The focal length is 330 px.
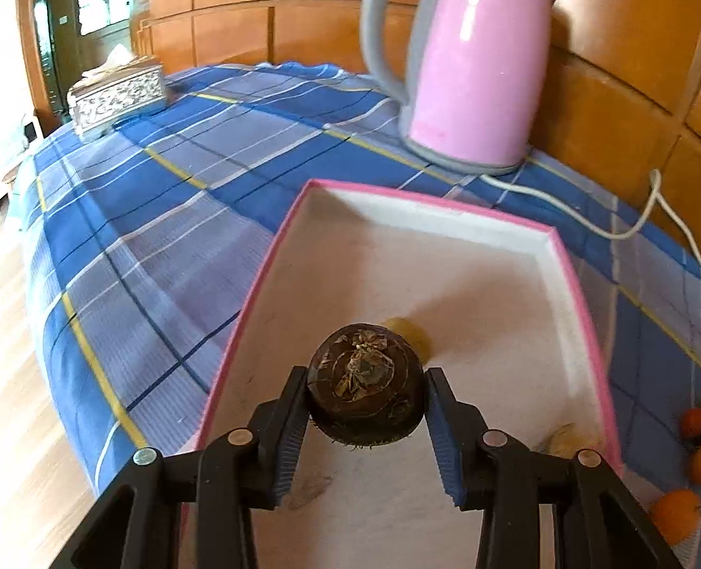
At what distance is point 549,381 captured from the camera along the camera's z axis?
0.533ft

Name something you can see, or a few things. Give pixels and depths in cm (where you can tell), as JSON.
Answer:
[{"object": "pink kettle", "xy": [475, 61], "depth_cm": 22.7}, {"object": "tissue box", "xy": [118, 93], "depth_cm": 35.5}, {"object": "round dark brown fruit", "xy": [367, 387], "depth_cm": 9.7}, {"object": "yellowish fruit", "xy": [414, 333]}]

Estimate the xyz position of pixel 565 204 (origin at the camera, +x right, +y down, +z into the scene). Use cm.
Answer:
(22.7, -8.6, 28.6)

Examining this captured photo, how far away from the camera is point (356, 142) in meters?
0.338

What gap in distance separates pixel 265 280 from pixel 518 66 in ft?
0.939

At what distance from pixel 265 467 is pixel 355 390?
0.127 ft

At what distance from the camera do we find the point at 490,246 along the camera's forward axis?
0.761 ft

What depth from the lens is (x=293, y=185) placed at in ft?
0.911

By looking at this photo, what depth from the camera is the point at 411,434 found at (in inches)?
5.63

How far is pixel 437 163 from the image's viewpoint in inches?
12.26

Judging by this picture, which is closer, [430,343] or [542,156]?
[430,343]

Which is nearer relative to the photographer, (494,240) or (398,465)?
(398,465)

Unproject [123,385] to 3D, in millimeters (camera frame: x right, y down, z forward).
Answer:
(-129, 56, 145)

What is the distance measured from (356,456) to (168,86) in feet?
2.483

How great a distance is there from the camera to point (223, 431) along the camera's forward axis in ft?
0.416

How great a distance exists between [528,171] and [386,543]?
0.387 m

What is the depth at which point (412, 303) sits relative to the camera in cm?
19.5

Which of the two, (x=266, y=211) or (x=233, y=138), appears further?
(x=233, y=138)
